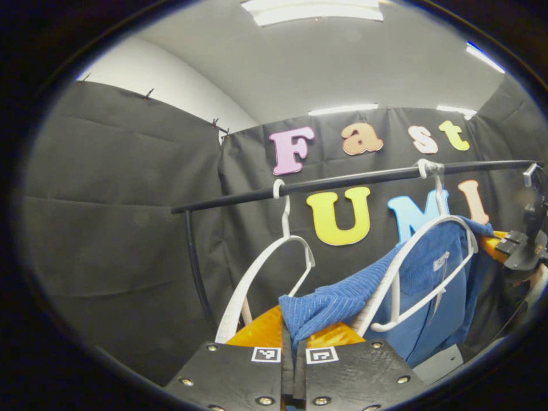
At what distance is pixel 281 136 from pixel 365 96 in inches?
75.47

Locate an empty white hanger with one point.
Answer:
[272, 268]

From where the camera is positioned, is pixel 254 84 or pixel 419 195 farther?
pixel 254 84

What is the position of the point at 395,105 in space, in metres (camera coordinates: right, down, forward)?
(1.759, -1.745, 1.887)

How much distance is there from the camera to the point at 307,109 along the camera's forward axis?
2432 mm

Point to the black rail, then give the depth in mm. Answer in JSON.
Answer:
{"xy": [363, 178], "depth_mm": 220}

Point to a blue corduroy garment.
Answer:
(431,286)

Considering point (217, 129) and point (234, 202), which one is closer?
point (234, 202)

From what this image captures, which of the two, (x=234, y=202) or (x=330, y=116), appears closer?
(x=234, y=202)

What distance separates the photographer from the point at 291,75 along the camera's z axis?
168.7 centimetres

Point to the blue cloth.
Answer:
(322, 305)

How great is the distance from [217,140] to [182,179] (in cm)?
50.2

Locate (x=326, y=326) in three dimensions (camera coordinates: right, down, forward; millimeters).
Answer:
(30, 84, 85)

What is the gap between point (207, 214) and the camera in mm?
959

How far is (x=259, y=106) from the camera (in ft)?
7.658

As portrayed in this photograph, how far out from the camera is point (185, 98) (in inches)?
47.26

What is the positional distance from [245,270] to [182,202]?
0.522m

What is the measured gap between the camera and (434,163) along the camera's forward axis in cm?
18.2

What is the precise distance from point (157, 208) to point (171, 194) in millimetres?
112

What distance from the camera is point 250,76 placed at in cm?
168.3

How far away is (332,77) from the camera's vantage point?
166.3cm
